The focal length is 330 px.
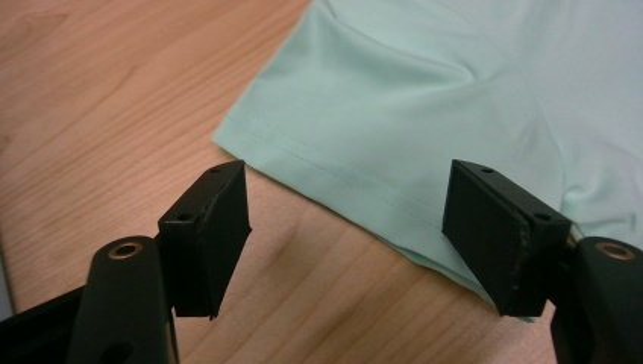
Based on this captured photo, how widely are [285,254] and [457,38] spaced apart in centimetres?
11.9

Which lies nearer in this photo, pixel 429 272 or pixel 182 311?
pixel 182 311

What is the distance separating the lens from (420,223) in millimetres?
116

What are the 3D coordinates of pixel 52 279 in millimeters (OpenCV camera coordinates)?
(-101, 37, 122)

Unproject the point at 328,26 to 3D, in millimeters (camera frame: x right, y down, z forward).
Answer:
(3, -74, 156)

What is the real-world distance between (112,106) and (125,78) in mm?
17

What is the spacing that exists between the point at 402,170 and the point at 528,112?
0.182 feet

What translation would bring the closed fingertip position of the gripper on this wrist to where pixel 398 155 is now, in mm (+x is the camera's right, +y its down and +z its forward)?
(20, -12, 16)

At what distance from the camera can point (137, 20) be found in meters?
0.172

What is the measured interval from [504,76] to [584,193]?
0.180ft

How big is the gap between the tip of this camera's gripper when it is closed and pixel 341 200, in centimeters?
1.2

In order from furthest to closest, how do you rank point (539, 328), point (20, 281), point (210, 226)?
point (20, 281)
point (539, 328)
point (210, 226)

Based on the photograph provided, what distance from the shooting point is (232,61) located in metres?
0.154

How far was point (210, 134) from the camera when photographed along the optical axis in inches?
5.50

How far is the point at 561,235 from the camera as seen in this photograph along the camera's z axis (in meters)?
0.067

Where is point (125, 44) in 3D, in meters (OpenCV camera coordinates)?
(-0.100, -0.070, 0.166)

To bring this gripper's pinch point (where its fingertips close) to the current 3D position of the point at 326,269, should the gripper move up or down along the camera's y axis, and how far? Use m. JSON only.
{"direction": "down", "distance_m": 0.028}

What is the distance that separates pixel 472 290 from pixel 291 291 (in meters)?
0.059

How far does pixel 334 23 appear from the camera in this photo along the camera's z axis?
0.156 metres

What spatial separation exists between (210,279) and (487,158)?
0.105 meters

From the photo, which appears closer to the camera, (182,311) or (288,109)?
(182,311)

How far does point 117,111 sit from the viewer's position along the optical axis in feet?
0.491

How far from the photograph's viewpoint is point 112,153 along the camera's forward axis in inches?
5.55

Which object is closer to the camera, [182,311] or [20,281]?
[182,311]

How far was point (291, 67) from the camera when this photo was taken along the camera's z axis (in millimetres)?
149

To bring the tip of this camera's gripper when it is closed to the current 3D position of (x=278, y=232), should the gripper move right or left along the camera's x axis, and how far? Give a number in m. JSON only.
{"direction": "left", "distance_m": 0.026}

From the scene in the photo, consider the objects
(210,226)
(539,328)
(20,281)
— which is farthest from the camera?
(20,281)
